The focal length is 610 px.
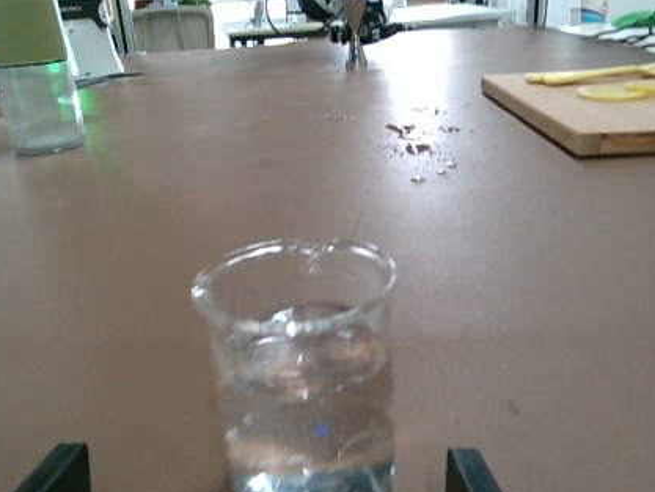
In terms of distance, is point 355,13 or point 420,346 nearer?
point 420,346

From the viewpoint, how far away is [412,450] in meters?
0.173

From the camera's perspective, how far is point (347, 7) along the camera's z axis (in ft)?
3.417

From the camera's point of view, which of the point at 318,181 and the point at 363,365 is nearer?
the point at 363,365

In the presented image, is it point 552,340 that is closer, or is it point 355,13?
point 552,340

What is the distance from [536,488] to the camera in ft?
0.516

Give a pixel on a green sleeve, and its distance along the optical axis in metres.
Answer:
(21,8), 0.522 metres

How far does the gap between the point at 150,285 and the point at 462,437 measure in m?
0.168

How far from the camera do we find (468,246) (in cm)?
30.4

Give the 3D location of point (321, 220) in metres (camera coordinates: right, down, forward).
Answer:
(-0.004, -0.015, 0.352)

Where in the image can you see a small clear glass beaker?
(299, 387)

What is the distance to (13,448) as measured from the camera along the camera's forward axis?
0.182 meters

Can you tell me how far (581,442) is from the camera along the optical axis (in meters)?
0.172

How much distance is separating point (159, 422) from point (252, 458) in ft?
0.127

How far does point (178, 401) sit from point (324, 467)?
0.197 ft

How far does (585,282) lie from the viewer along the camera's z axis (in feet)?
0.859

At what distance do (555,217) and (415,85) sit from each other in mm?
511

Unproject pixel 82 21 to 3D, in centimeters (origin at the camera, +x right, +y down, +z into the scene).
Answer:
(-44.2, -40.6, 107.6)

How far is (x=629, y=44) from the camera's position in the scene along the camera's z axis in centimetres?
112.0
